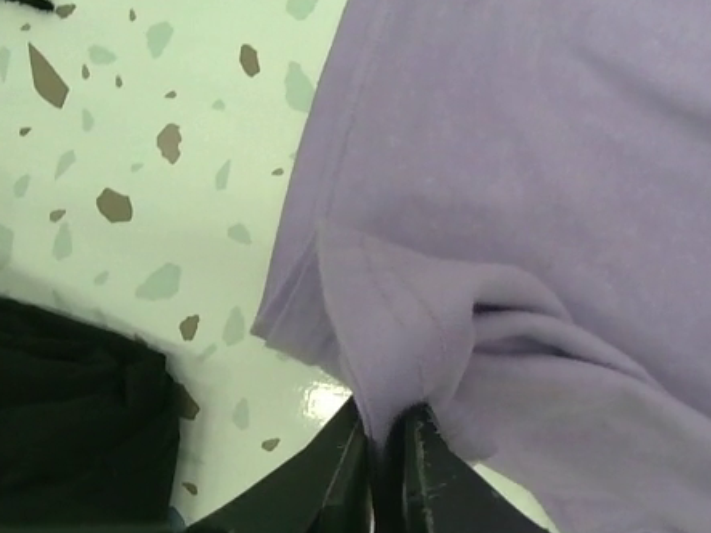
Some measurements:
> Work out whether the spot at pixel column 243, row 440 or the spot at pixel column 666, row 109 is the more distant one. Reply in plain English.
Seen from the camera, of the spot at pixel column 243, row 440 and the spot at pixel column 666, row 109 the further one is the spot at pixel column 243, row 440.
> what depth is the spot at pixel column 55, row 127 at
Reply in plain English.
In this image, the depth of the spot at pixel column 55, row 127 is roughly 30.5 cm.
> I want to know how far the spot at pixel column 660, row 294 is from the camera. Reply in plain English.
The spot at pixel column 660, row 294 has a depth from the camera of 22.5 cm.
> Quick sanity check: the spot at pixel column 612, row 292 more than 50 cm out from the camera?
no
